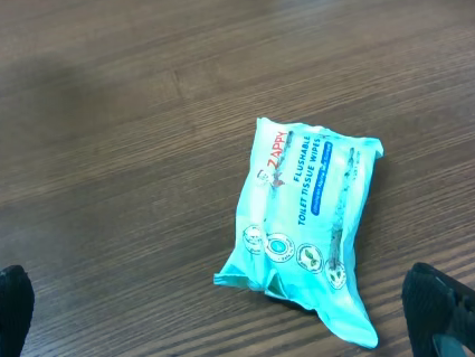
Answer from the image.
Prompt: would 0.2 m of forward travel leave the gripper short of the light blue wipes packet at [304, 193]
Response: no

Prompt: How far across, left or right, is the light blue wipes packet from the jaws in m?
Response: right by 0.045 m

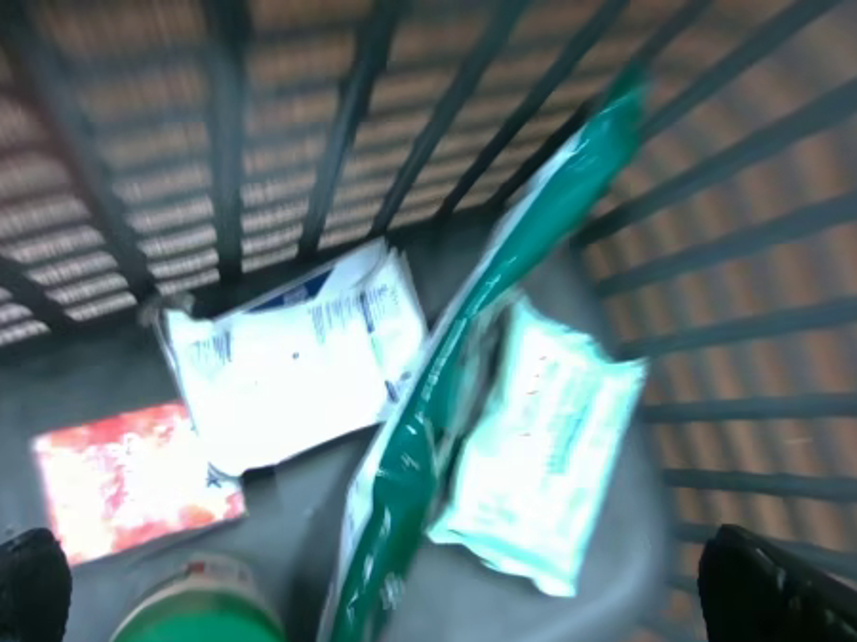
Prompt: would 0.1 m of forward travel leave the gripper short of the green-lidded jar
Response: no

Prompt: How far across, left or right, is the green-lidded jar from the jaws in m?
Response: left by 0.060 m

